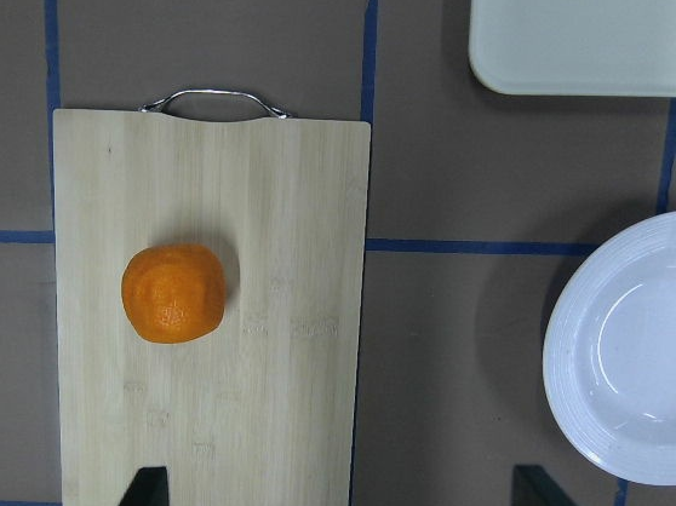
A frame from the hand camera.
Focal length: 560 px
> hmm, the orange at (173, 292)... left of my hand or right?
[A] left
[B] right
A
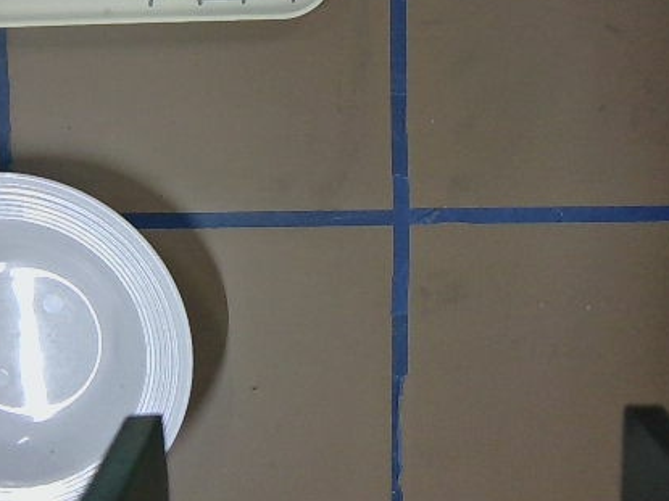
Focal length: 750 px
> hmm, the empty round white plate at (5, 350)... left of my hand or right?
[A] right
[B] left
B
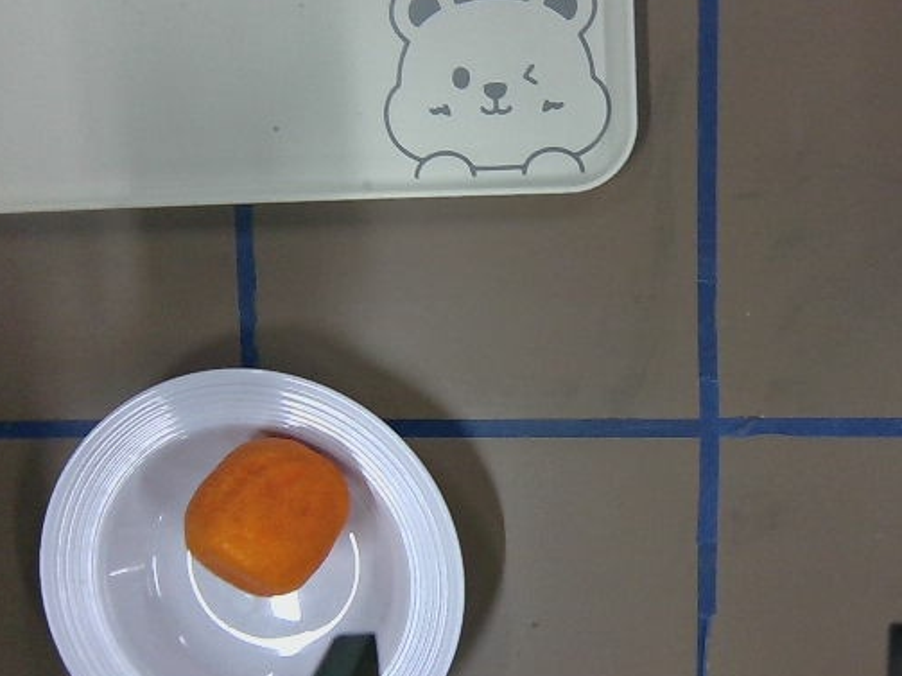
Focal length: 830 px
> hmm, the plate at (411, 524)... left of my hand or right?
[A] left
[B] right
A
